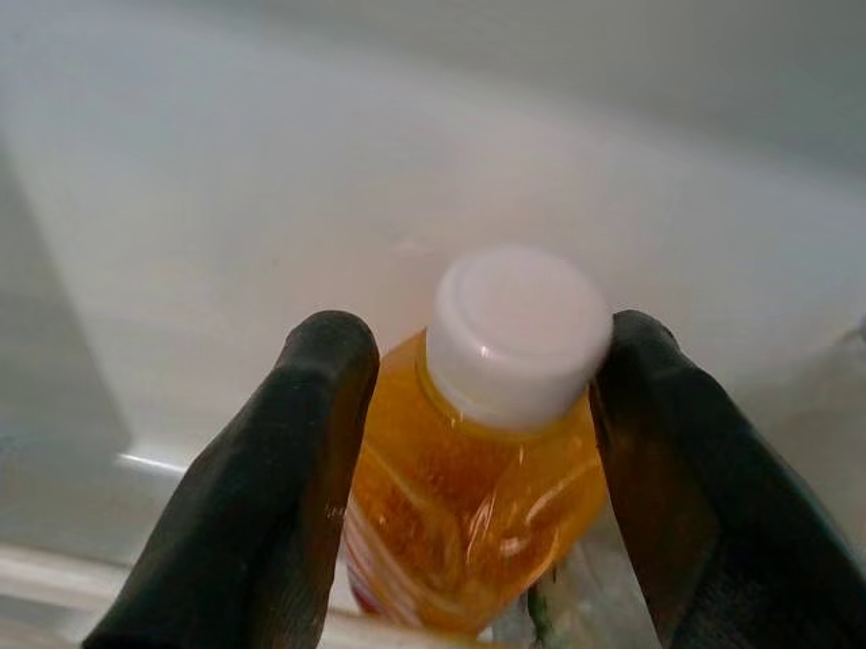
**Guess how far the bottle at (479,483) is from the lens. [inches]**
Around 3.8 inches.

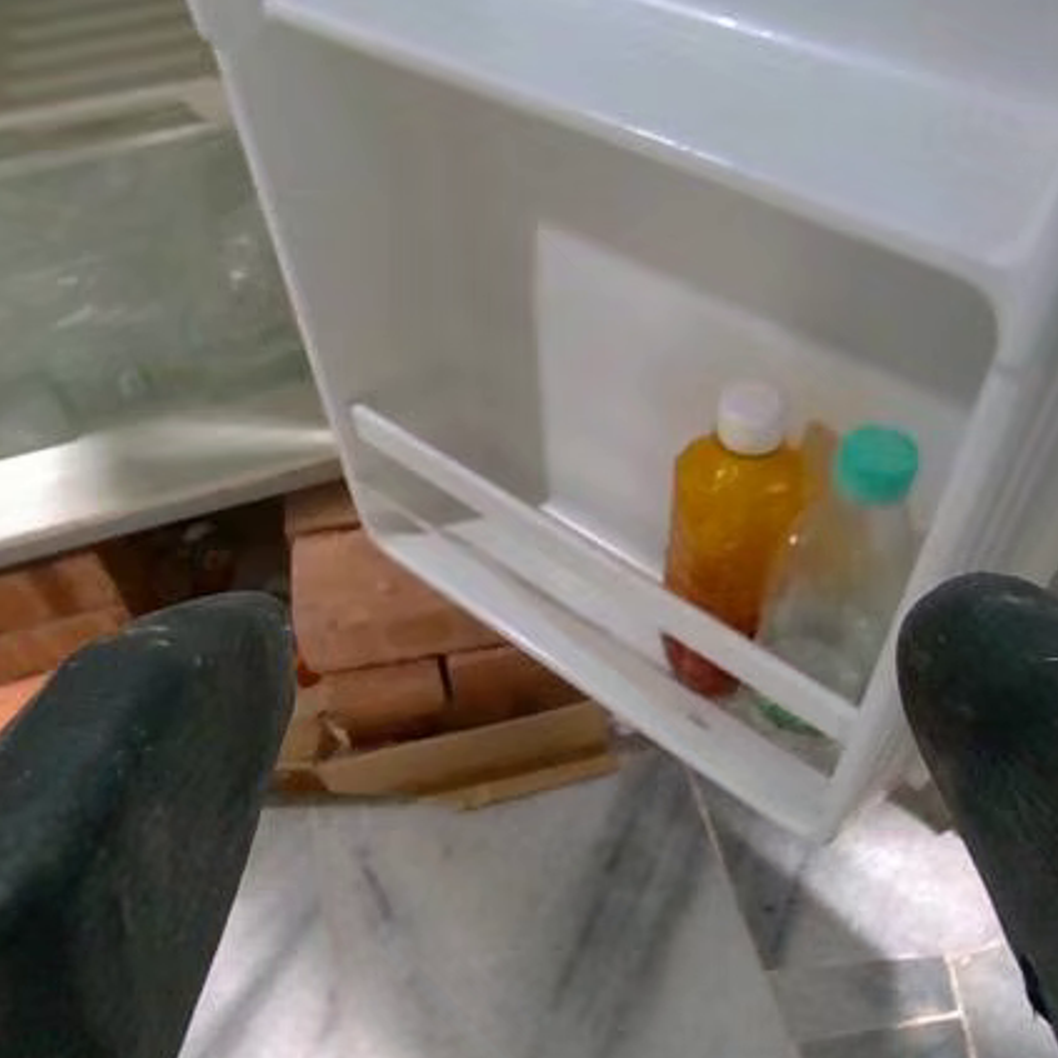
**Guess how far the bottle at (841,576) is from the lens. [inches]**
Around 17.2 inches.

